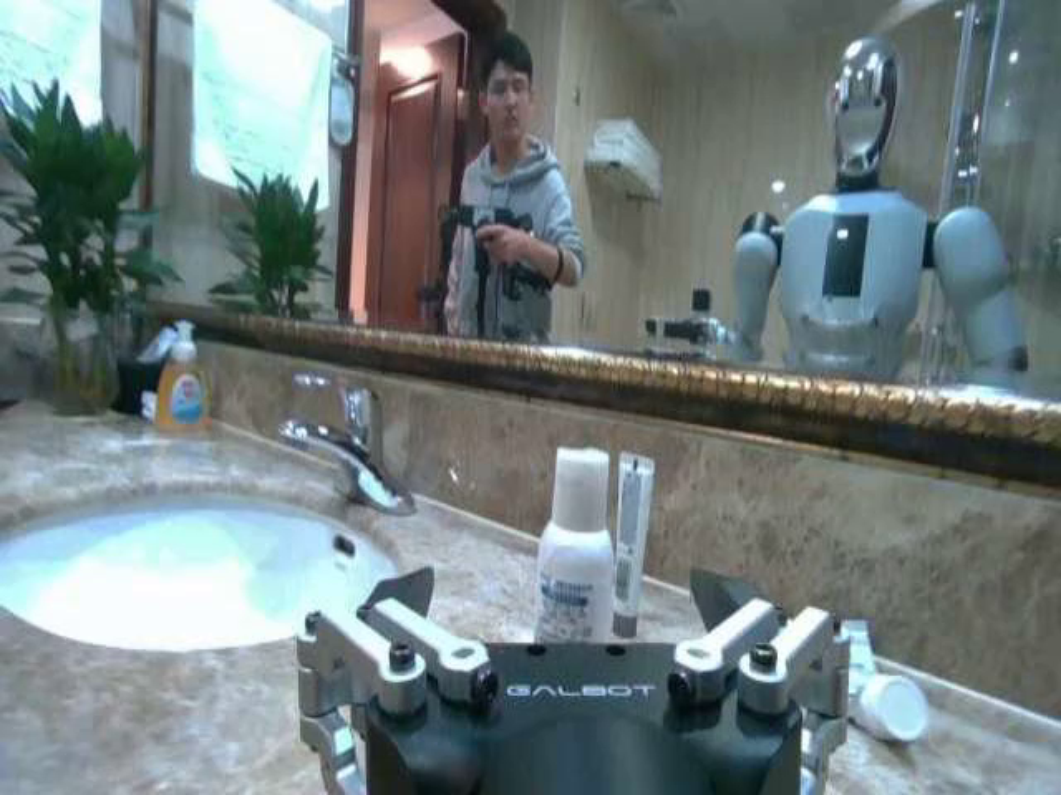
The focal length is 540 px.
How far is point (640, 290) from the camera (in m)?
3.236
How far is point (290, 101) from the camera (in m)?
1.628
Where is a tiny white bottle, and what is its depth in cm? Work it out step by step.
Position in the image: (576, 555)
Endpoints: (539, 544), (612, 548)
Apparent span = sqrt((612 - 539)^2 + (548 - 544)^2) = 73 px
True span ≈ 3.6 cm
Depth = focal length * true span / apparent span = 540 * 3.6 / 73 = 26.6 cm
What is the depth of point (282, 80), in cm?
160.4
